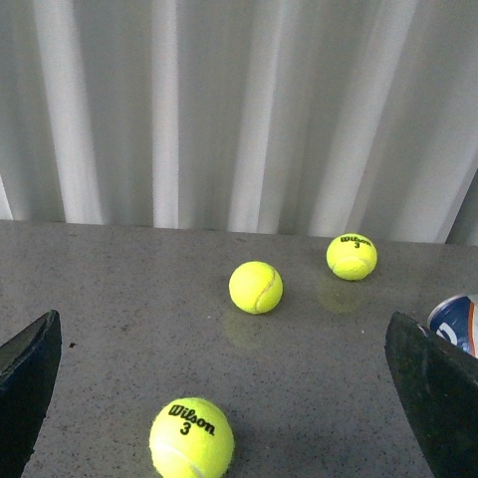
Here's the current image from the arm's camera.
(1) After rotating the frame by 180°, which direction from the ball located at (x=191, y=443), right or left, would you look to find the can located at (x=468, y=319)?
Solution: left
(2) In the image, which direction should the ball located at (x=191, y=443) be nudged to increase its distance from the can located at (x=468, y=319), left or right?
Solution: left
